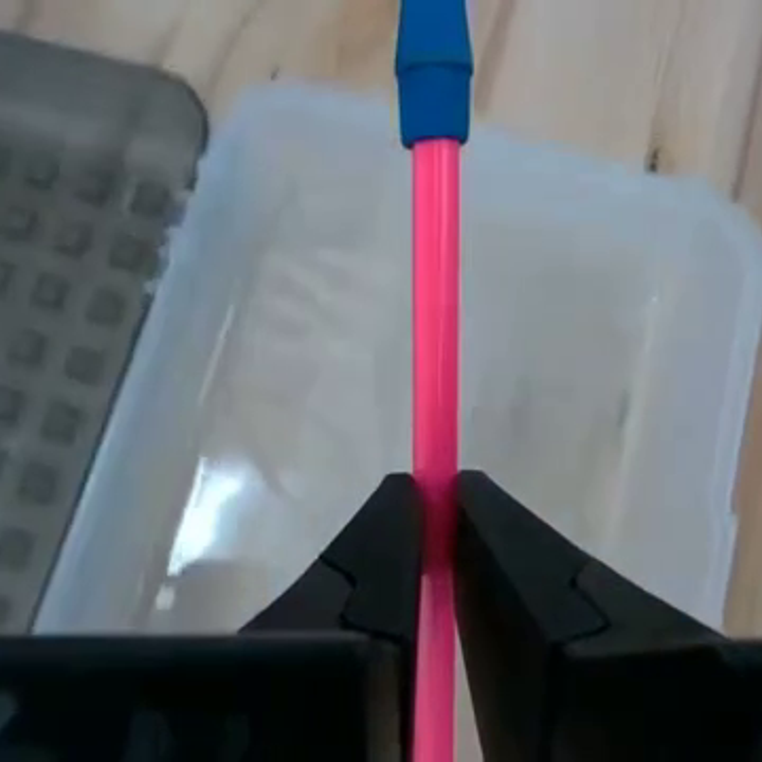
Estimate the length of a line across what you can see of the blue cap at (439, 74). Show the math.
True size ≈ 1.1 cm
Edges: (396, 74), (470, 74)
Size in pixels = 470 - 396 = 74 px
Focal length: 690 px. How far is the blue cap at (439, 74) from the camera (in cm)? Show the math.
Distance from the camera = focal length · true size / size in pixels = 690 · 1.1 / 74 = 10.3 cm
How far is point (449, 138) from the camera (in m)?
0.100
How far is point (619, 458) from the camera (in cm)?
18.0
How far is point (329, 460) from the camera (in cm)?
17.9
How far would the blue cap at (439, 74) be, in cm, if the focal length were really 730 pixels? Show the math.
Distance from the camera = focal length · true size / size in pixels = 730 · 1.1 / 74 = 10.9 cm
